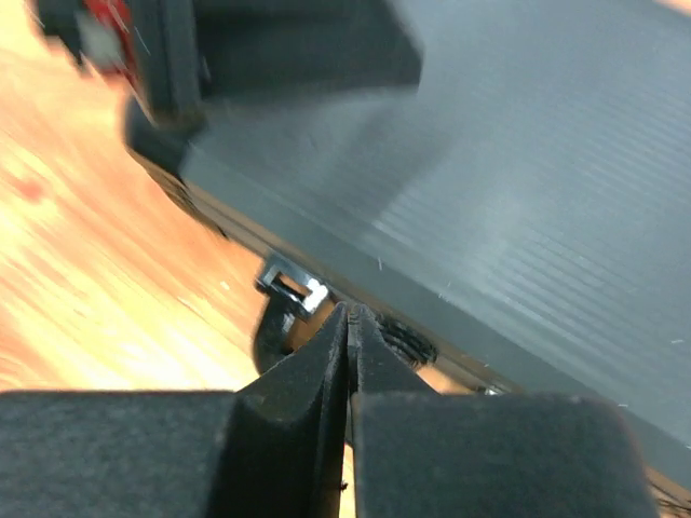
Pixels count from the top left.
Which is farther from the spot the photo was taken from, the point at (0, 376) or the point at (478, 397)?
the point at (0, 376)
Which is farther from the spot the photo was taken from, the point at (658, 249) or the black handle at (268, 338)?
the black handle at (268, 338)
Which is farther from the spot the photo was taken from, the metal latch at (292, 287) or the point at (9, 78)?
the point at (9, 78)
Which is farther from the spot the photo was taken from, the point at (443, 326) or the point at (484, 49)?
the point at (484, 49)
